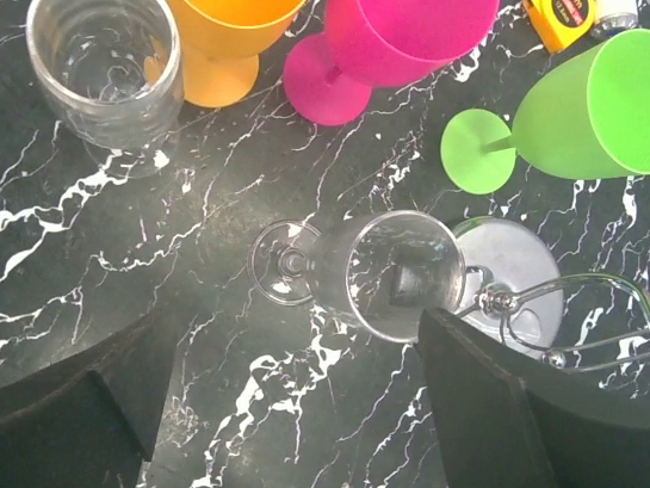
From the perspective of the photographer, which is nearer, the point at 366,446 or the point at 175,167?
the point at 175,167

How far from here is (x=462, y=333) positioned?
118 millimetres

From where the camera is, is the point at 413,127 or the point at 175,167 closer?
the point at 175,167

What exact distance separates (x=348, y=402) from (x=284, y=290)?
0.355 ft

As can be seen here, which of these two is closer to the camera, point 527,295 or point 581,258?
point 527,295

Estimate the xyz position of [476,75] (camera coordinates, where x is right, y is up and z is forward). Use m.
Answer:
(0.133, 0.148, 0.462)

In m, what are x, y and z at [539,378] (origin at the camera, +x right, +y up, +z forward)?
(0.036, -0.023, 0.089)

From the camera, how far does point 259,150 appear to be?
0.41 m

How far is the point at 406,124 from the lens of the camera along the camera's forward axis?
1.449 feet

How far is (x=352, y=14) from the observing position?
26.2cm

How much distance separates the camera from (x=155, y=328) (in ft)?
0.40

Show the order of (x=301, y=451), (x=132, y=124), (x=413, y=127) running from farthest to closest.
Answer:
(x=413, y=127), (x=301, y=451), (x=132, y=124)

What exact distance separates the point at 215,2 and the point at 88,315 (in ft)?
0.76

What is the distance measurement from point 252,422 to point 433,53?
29.5 centimetres

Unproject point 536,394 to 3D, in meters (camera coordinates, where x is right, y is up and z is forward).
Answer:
(0.033, -0.023, 0.081)

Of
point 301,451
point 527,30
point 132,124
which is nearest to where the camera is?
point 132,124

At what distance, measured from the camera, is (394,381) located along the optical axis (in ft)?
1.43

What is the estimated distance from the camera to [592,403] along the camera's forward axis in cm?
7.4

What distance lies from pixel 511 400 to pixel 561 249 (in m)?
0.45

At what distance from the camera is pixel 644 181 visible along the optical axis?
51.8 cm

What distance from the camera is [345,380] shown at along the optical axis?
42.4cm

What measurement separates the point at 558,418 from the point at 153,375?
8.8 centimetres

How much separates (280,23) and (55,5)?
3.80 inches
